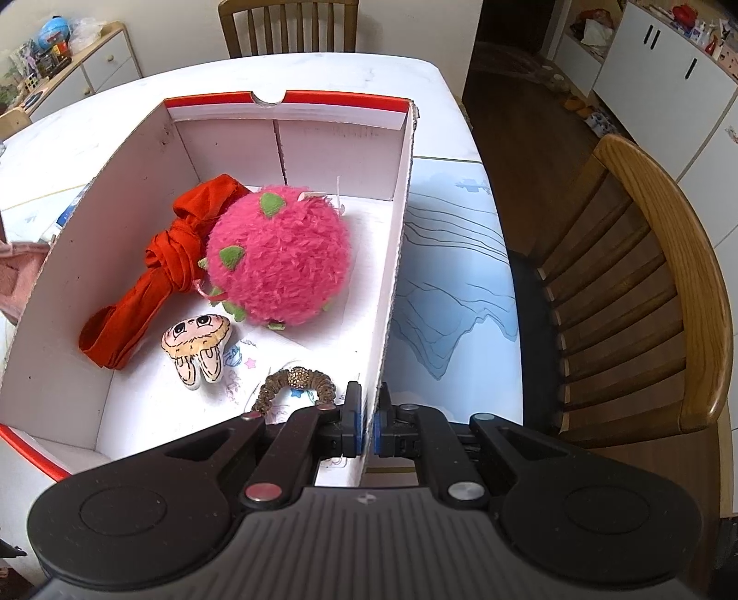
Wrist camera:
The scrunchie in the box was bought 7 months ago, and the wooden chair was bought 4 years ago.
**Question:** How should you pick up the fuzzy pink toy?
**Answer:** Close the gripper gently around its soft body and lift it straight up.

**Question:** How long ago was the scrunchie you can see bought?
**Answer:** 7 months ago

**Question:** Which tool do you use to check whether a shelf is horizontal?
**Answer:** A spirit level

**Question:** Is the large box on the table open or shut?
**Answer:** Open at the top

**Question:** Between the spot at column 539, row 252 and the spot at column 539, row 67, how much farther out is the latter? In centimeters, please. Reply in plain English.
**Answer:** About 132.6 centimeters further away.

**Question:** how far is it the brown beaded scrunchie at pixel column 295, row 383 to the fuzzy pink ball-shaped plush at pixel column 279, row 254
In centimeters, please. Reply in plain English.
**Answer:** About 7.9 centimeters.

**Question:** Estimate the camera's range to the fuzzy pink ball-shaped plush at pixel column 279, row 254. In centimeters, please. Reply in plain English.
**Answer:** It's roughly 17.5 centimeters from the lens.

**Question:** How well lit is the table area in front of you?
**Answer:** Brightly lit

